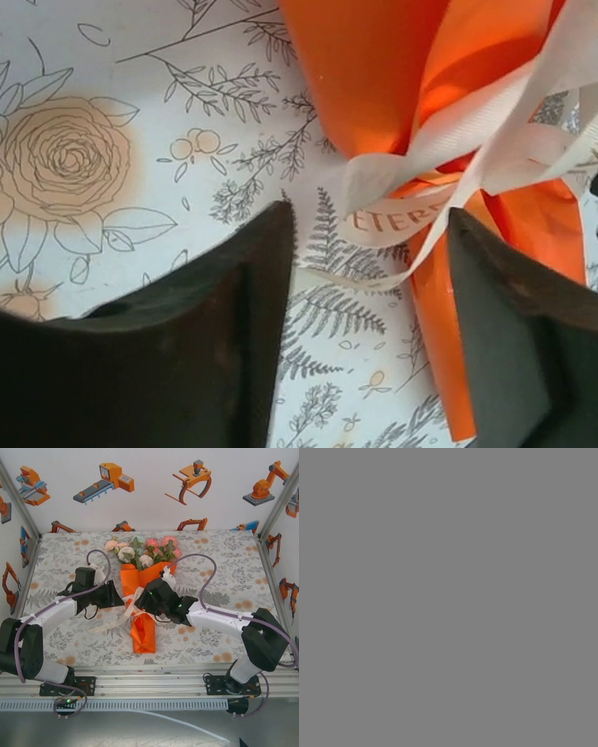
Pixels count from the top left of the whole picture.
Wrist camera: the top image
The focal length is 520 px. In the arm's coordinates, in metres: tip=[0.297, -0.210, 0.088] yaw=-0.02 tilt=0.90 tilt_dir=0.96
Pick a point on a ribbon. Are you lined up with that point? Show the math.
Ribbon: at (390, 218)
Where the gripper would land, going straight down: (262, 170)
Error right in the picture ≈ 0.033 m
Error up in the picture ≈ -0.015 m
Picture right, in the arm's axes = (cos(yaw), sin(yaw)) = (cos(-0.02), sin(-0.02)) = (1.000, -0.020)
Picture up, in the arm's axes = (-sin(yaw), cos(yaw)) = (0.020, 1.000)
Move = error right × picture right + error up × picture up = 0.033 × (1.000, -0.020) + (-0.015) × (0.020, 1.000) = (0.033, -0.016) m
Target = tip + move = (0.297, -0.210) + (0.033, -0.016) = (0.330, -0.226) m
Distance to move = √(0.033² + (-0.016)²) = 0.037 m
Lined up (within 0.02 m)? 0.037 ≥ 0.02, so no
